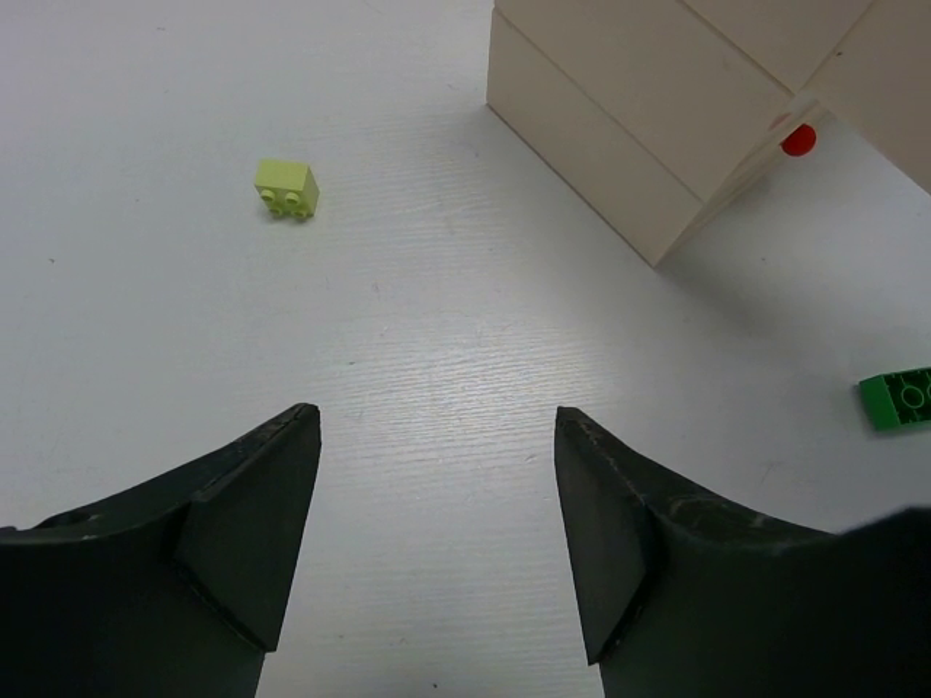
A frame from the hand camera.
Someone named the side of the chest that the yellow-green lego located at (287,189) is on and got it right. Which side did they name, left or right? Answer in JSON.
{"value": "left"}
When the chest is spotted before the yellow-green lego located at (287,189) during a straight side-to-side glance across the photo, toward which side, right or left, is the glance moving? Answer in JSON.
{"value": "left"}
